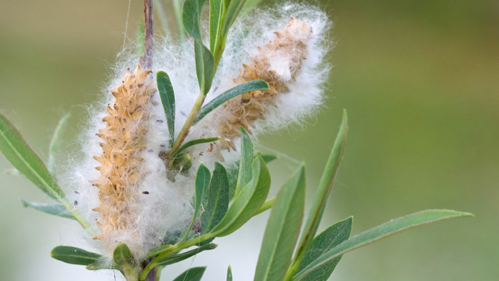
the brown seed capsule at (x=123, y=153) length (centimeters) ... 2.9
max dimension of the narrow lanceolate leaf at (x=379, y=234) (centimeters) ... 2.7
the brown seed capsule at (x=123, y=153) span across (centimeters) ... 0.7
true distance the brown seed capsule at (x=123, y=153) to the narrow lanceolate leaf at (x=379, y=234) (centimeters) ... 4.2
